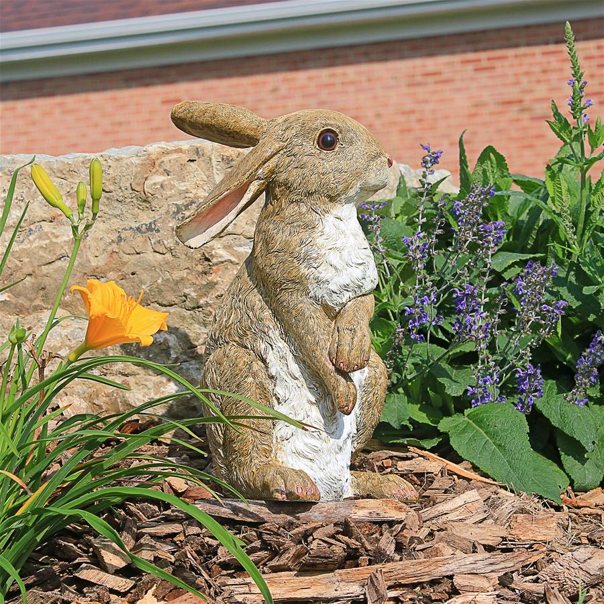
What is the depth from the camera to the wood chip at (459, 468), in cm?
313.9
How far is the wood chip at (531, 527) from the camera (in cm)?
271.3
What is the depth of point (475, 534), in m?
2.611
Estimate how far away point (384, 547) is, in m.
2.363
